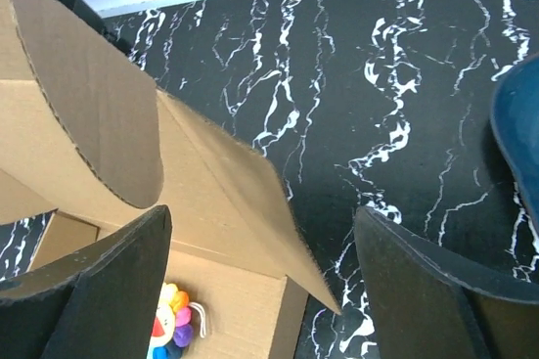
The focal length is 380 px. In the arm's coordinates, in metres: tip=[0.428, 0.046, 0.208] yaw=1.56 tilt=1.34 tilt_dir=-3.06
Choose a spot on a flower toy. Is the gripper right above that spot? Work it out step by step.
Flower toy: pixel (171, 335)
Where the gripper would land: (353, 283)
Gap right in the image ≈ -0.159 m
Gap up in the image ≈ -0.036 m
Image right, in the arm's axes = (cos(yaw), sin(yaw)) = (cos(1.56), sin(1.56)) = (0.011, 1.000)
Image up, in the arm's axes = (-sin(yaw), cos(yaw)) = (-1.000, 0.011)
Move = gap right × image right + gap up × image up = -0.159 × (0.011, 1.000) + (-0.036) × (-1.000, 0.011) = (0.034, -0.159) m
Target = tip + move = (0.428, 0.046) + (0.034, -0.159) = (0.462, -0.113) m
Length of the move = √(0.034² + (-0.159)²) = 0.163 m
Lined up (within 0.02 m)? 0.163 ≥ 0.02, so no
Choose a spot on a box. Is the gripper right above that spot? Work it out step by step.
Box: pixel (25, 158)
Where the gripper would land: (353, 283)
Gap right in the image ≈ -0.205 m
Gap up in the image ≈ 0.081 m
Image right, in the arm's axes = (cos(yaw), sin(yaw)) = (cos(1.56), sin(1.56)) = (0.011, 1.000)
Image up, in the arm's axes = (-sin(yaw), cos(yaw)) = (-1.000, 0.011)
Move = gap right × image right + gap up × image up = -0.205 × (0.011, 1.000) + 0.081 × (-1.000, 0.011) = (-0.083, -0.204) m
Target = tip + move = (0.428, 0.046) + (-0.083, -0.204) = (0.345, -0.158) m
Length of the move = √((-0.083)² + (-0.204)²) = 0.220 m
Lined up (within 0.02 m)? 0.220 ≥ 0.02, so no
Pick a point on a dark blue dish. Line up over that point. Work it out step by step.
Dark blue dish: pixel (532, 115)
Where the gripper would land: (353, 283)
Gap right in the image ≈ 0.154 m
Gap up in the image ≈ 0.111 m
Image right, in the arm's axes = (cos(yaw), sin(yaw)) = (cos(1.56), sin(1.56)) = (0.011, 1.000)
Image up, in the arm's axes = (-sin(yaw), cos(yaw)) = (-1.000, 0.011)
Move = gap right × image right + gap up × image up = 0.154 × (0.011, 1.000) + 0.111 × (-1.000, 0.011) = (-0.109, 0.155) m
Target = tip + move = (0.428, 0.046) + (-0.109, 0.155) = (0.319, 0.201) m
Length of the move = √((-0.109)² + 0.155²) = 0.189 m
Lined up already (within 0.02 m)? 0.189 ≥ 0.02, so no
